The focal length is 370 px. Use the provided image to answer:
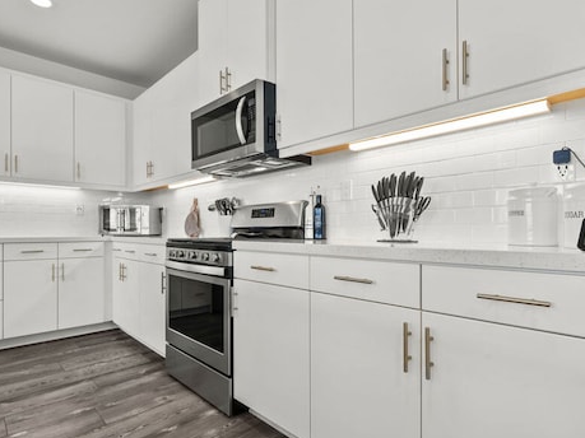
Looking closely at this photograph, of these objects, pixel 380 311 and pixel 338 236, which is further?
pixel 338 236

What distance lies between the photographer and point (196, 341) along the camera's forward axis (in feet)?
7.11

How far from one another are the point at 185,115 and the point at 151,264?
125 centimetres

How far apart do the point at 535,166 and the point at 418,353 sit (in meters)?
0.87

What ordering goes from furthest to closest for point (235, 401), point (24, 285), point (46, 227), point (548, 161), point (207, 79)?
point (46, 227)
point (24, 285)
point (207, 79)
point (235, 401)
point (548, 161)

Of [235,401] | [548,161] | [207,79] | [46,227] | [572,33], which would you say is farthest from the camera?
[46,227]

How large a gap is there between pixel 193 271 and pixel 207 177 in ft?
3.51

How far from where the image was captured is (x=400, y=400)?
122cm

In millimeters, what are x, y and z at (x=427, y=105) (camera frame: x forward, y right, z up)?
(1452, 521, 440)

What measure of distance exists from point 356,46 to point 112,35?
8.55 feet

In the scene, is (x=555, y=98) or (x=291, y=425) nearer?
(x=555, y=98)

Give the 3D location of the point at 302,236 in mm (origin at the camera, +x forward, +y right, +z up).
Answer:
(2277, 59, -110)

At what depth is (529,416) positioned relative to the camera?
0.96 metres

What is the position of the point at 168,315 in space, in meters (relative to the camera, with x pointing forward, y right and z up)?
(2.48, -0.86, -0.67)

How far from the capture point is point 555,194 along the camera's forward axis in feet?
4.39

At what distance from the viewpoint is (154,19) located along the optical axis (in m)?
3.04

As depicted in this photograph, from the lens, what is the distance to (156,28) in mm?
3178

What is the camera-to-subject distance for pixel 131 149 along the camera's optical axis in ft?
12.8

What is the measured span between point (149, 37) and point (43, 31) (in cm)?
90

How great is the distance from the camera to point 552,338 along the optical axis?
0.93 m

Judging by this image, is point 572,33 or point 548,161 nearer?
point 572,33

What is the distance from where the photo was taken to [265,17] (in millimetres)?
2092

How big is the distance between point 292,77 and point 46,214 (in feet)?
10.3
